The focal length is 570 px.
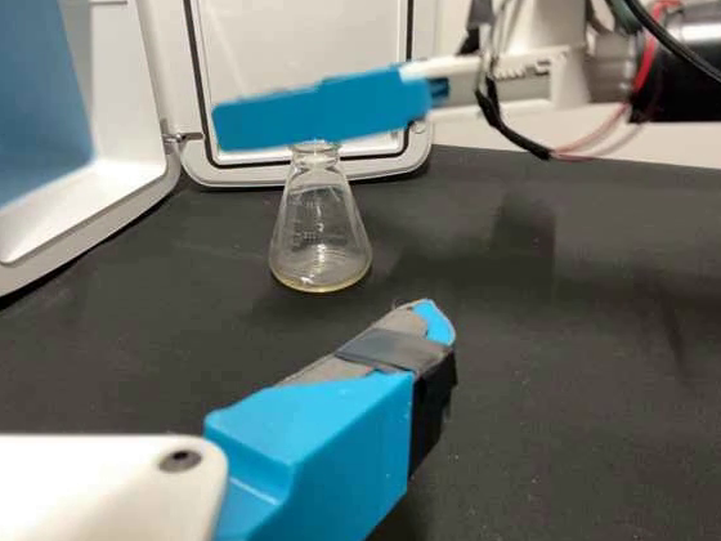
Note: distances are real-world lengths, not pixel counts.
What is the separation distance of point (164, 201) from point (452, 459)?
0.42 meters

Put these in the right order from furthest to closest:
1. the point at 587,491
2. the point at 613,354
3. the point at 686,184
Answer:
1. the point at 686,184
2. the point at 613,354
3. the point at 587,491

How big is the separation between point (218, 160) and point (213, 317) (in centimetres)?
24.5

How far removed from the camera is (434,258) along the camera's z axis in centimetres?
47.6

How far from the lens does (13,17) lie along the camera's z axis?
539 millimetres

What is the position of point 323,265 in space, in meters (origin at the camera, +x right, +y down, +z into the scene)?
(-0.026, -0.003, 0.407)

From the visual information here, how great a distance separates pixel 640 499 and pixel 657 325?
15.3cm

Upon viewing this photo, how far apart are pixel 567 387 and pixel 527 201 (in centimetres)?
27.6

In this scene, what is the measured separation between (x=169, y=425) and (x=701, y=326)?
1.110ft

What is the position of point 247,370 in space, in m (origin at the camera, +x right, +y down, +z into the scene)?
(-0.069, 0.061, 0.352)

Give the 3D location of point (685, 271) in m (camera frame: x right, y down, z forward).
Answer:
(0.248, 0.000, 0.454)

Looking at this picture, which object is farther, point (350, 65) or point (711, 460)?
point (350, 65)

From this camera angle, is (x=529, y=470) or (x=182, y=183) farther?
(x=182, y=183)

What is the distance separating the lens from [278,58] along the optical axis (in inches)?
22.02

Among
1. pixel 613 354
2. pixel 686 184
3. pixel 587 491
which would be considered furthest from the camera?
pixel 686 184

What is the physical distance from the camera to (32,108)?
0.58 meters

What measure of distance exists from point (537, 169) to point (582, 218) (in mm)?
131

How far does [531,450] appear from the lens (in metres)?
0.30

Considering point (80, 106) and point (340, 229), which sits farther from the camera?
point (80, 106)

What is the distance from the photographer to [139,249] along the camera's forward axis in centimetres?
49.5

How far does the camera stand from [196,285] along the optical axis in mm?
441

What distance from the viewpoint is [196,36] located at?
21.11 inches

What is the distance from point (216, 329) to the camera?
15.36 inches
